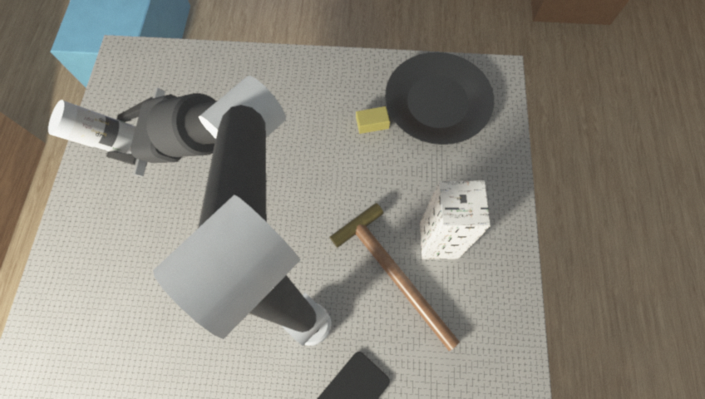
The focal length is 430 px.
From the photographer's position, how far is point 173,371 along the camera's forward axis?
73.5cm

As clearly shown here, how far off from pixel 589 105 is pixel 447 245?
148.9cm

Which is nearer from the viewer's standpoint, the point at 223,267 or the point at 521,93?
the point at 223,267

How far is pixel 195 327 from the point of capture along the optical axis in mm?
760

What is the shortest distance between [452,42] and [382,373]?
164.0cm

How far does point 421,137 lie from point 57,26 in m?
2.02

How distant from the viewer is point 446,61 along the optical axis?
0.94 m

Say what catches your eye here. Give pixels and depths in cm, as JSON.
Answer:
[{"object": "box", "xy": [454, 219], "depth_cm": 60.8}, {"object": "bottle", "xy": [91, 128], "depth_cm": 54.5}, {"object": "plate", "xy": [439, 98], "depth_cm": 91.7}, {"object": "hammer", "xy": [393, 271], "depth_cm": 76.6}]

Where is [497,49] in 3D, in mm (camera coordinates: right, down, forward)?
(656, -678, 1936)

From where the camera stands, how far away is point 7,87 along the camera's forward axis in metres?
1.89

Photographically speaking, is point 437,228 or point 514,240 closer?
point 437,228

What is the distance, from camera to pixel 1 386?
0.73 metres

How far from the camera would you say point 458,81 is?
93.0 cm

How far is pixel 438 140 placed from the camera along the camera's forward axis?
34.03 inches

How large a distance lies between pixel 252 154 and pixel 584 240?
162.8cm

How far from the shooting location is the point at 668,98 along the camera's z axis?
183.6 cm

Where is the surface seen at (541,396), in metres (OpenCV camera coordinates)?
(0.316, 0.330, 0.715)

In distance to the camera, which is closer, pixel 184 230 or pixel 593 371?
pixel 184 230
